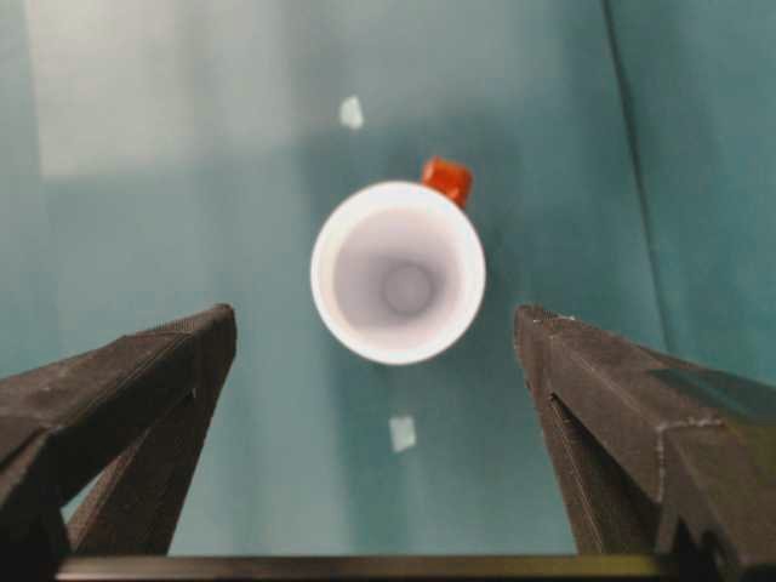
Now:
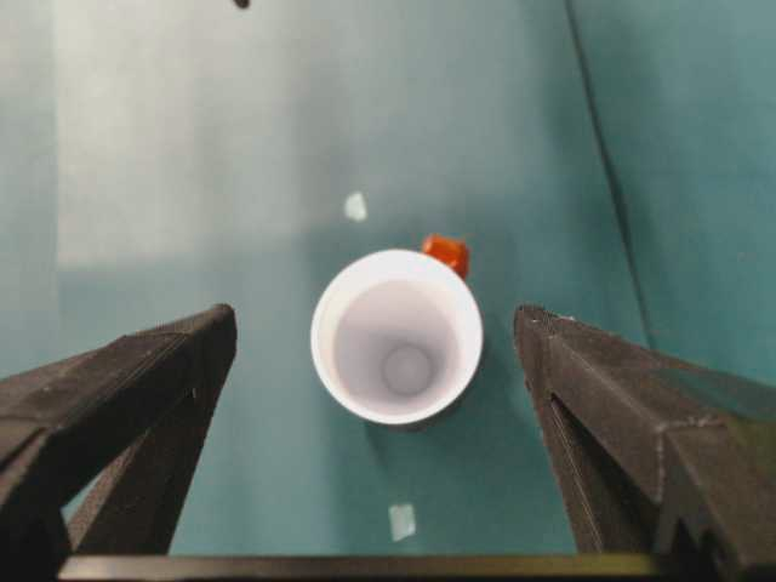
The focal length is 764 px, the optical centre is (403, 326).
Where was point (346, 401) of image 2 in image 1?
[345, 338]
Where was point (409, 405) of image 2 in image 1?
[408, 334]
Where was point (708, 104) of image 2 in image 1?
out of view
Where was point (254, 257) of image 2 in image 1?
[246, 168]
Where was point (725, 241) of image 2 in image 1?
[736, 154]
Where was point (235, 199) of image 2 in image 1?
[224, 104]
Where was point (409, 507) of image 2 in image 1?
[409, 420]
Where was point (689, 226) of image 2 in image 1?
[699, 136]
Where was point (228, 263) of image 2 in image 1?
[220, 175]
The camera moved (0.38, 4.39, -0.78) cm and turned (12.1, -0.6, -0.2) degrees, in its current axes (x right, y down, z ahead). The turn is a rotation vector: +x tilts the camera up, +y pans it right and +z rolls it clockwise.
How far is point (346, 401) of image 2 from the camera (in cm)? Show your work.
Match in image 1: (345, 338)
Lens distortion: small
With the camera's turn undone = (345, 338) rotated by (-12.1, 0.6, 0.2) degrees = (351, 502)
Disparity in y = 502 - 401 = 101 px
Pixels from centre = 502 - 326 = 176 px
Depth = (focal length * move down - pixels from centre * move ahead) / disparity = (764 * 4.39 - 176 * (-0.78)) / 101 = (3353.96 - (-137.28)) / 101 = 3491.24 / 101 = 34.6 cm
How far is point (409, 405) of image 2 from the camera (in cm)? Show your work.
Match in image 1: (408, 334)
Lens distortion: small
With the camera's turn undone = (408, 334) rotated by (-12.1, 0.6, 0.2) degrees = (416, 498)
Disparity in y = 498 - 405 = 93 px
Pixels from centre = 498 - 326 = 172 px
Depth = (focal length * move down - pixels from centre * move ahead) / disparity = (764 * 4.39 - 172 * (-0.78)) / 93 = (3353.96 - (-134.16)) / 93 = 3488.12 / 93 = 37.5 cm
